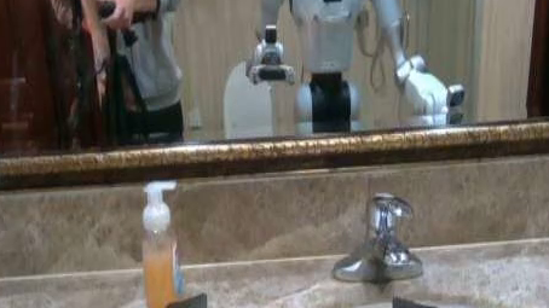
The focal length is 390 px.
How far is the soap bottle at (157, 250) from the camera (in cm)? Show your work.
True size ≈ 4.5 cm
Opposite edges: (143, 251), (175, 249)
Size in pixels = √((175 − 143)² + (251 − 249)²) = 32 px
Depth = focal length × true size ÷ size in pixels = 390 × 4.5 ÷ 32 = 54.8 cm
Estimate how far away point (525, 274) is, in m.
0.66
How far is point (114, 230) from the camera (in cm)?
66.0
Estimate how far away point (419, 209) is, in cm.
73.3
